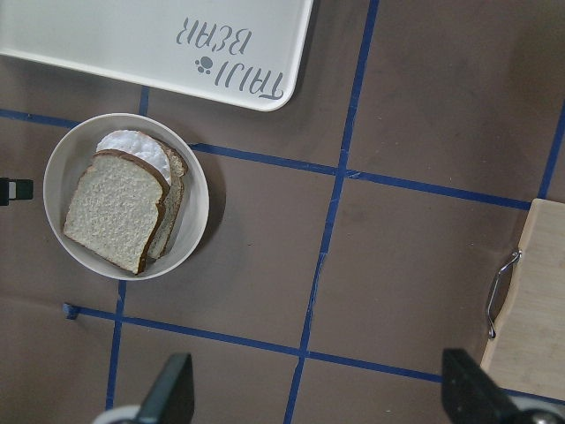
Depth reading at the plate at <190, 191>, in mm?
Close to 500 mm.
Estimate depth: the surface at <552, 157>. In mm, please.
It's about 471 mm away.
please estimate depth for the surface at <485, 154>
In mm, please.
I'd estimate 475 mm.
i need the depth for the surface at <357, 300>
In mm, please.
Around 515 mm.
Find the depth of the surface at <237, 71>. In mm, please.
473 mm from the camera.
